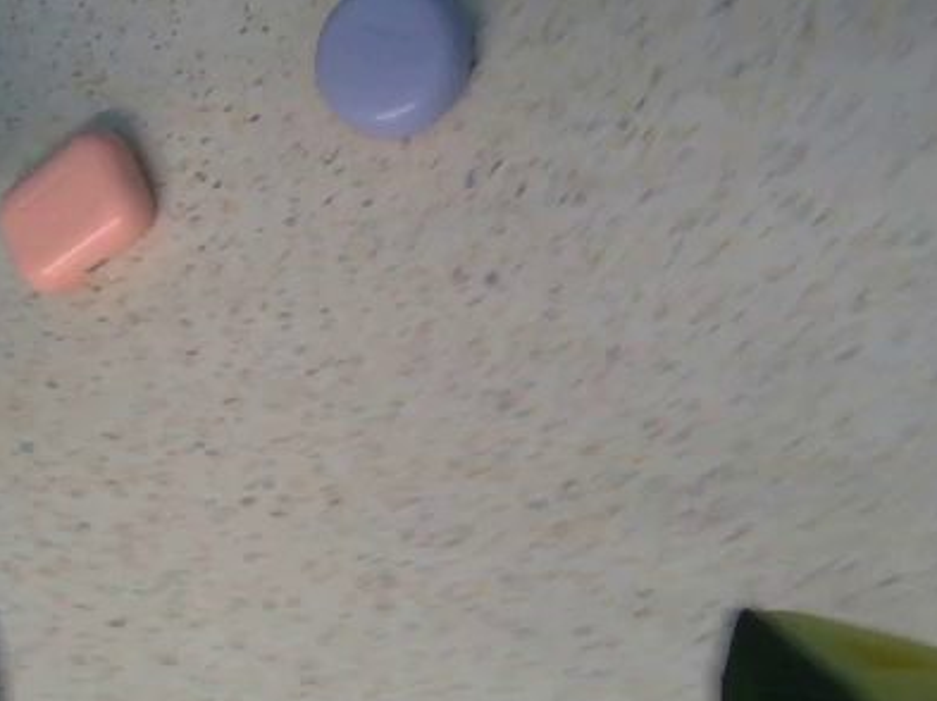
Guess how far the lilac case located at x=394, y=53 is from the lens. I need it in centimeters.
I'd estimate 27.9 cm.
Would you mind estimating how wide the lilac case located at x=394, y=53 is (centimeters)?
About 4.7 cm.
